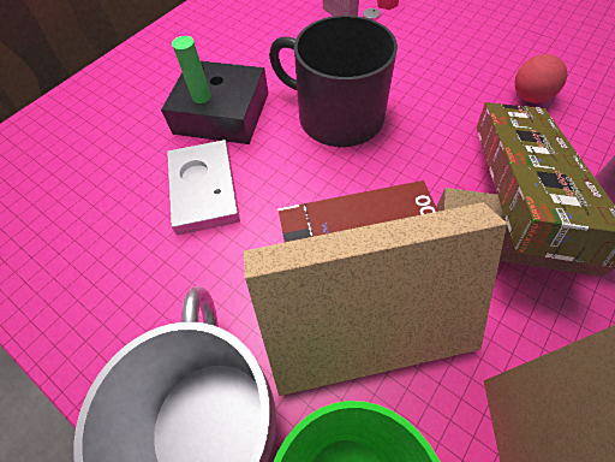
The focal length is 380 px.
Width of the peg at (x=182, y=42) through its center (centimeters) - 1.9 centimeters
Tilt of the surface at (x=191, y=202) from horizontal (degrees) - 0°
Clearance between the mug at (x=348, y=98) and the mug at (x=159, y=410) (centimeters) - 19.1 centimeters
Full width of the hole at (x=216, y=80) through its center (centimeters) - 1.4 centimeters
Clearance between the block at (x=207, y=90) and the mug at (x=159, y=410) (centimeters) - 17.5 centimeters
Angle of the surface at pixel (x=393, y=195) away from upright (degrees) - 90°
